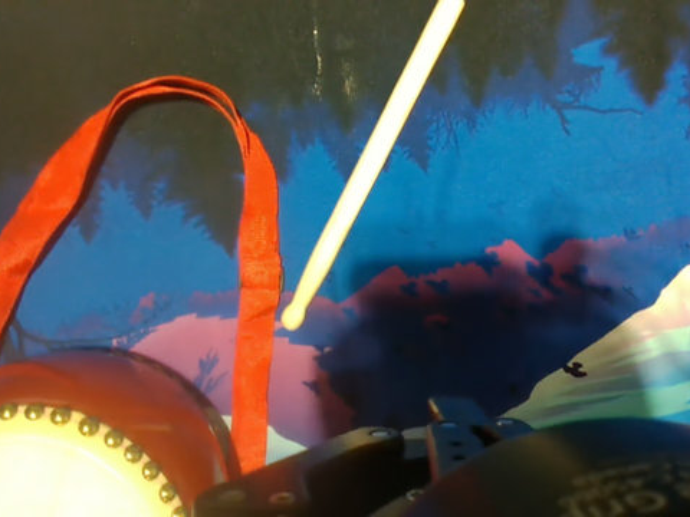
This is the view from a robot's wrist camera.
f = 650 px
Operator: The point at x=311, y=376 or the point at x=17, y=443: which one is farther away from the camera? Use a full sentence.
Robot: In this photo, of the point at x=311, y=376 and the point at x=17, y=443, the more distant one is the point at x=311, y=376.
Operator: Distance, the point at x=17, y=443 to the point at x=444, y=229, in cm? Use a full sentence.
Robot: The distance separating the point at x=17, y=443 and the point at x=444, y=229 is roughly 26.7 cm.
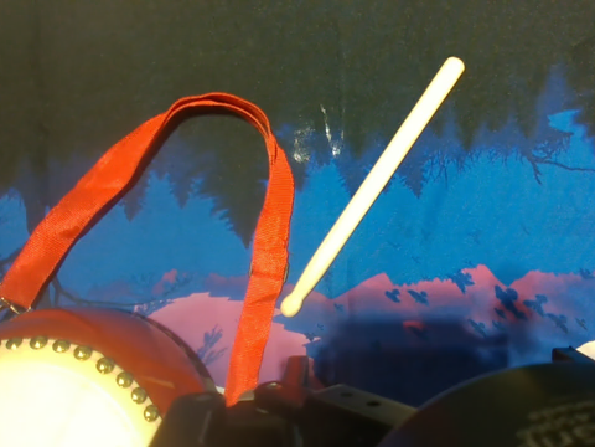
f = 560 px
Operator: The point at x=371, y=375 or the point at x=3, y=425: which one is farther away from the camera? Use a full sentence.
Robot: In this photo, of the point at x=371, y=375 and the point at x=3, y=425, the more distant one is the point at x=371, y=375.
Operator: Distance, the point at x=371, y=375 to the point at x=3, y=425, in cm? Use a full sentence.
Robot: The distance separating the point at x=371, y=375 and the point at x=3, y=425 is roughly 24.2 cm.
